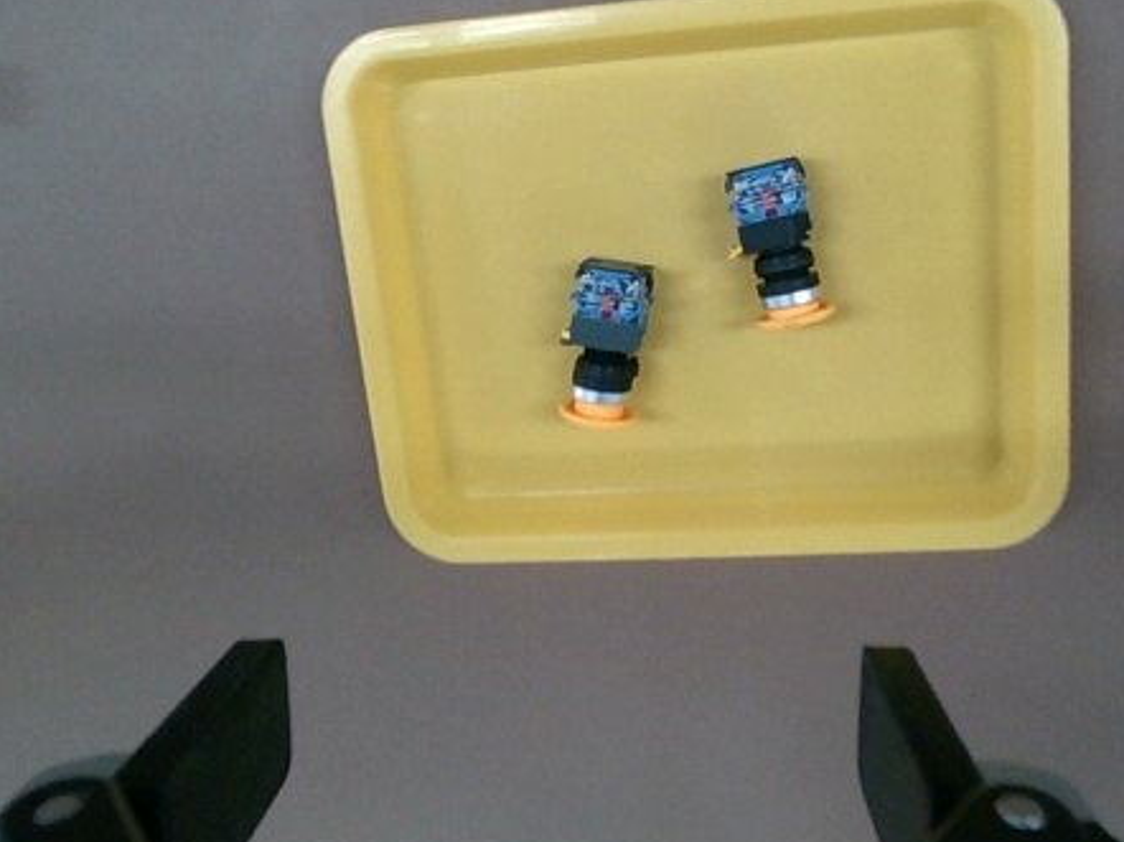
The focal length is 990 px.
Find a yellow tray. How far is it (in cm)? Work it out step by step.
Location: (504, 151)
Opposite edges: (355, 301), (1066, 250)
Span in pixels = sqrt((1066 - 355)**2 + (301 - 250)**2) = 713 px
Actual span ~ 33.5 cm
Depth = focal length * actual span / span in pixels = 990 * 33.5 / 713 = 46.5 cm
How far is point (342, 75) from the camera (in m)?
0.460
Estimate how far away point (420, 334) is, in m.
0.510
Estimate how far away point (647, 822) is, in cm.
55.6
